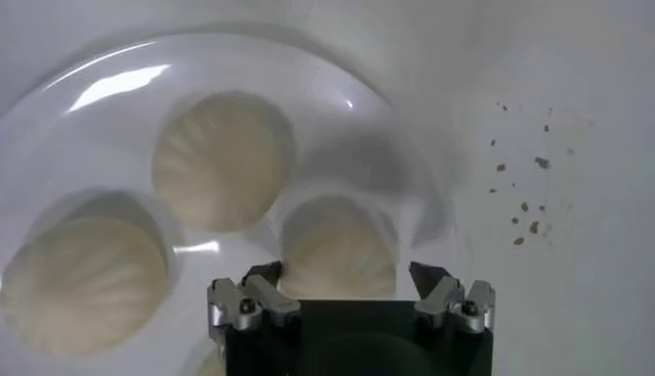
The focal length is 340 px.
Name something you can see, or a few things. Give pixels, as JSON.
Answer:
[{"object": "bun", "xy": [338, 247]}]

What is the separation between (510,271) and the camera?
0.282 m

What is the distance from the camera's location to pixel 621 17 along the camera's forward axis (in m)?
0.306

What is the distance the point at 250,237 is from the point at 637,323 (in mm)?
356

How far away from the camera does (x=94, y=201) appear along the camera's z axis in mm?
211

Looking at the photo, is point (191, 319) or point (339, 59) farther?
point (339, 59)

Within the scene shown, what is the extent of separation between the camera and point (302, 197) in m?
0.242

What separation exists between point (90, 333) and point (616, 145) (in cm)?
42.1

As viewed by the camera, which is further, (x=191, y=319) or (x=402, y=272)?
(x=402, y=272)

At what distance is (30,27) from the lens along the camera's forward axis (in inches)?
8.44

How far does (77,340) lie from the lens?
17.5 cm

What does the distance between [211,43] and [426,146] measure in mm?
170

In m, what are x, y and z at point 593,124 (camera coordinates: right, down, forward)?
(0.233, -0.061, 0.300)

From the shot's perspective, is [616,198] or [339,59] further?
[616,198]

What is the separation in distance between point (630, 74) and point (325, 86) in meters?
0.291

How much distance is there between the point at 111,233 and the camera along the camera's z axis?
19.0 cm

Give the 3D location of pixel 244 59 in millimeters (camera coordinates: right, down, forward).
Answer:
(-55, -84, 215)

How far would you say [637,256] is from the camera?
1.014 feet
